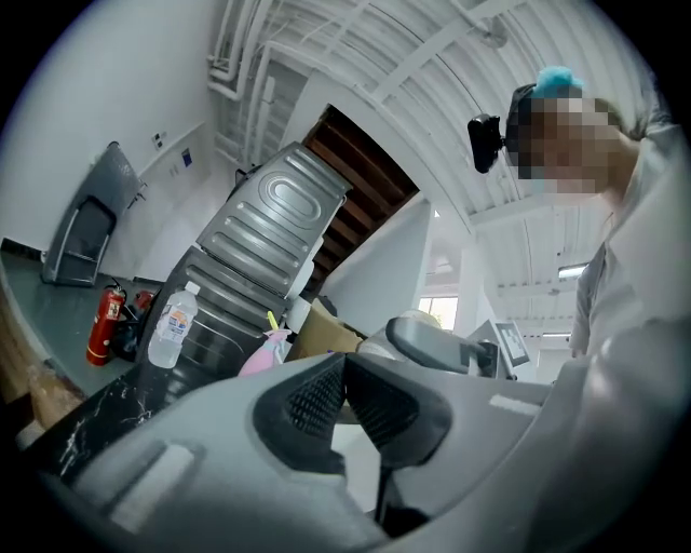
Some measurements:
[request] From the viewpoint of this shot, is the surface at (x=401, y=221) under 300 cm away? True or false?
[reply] True.
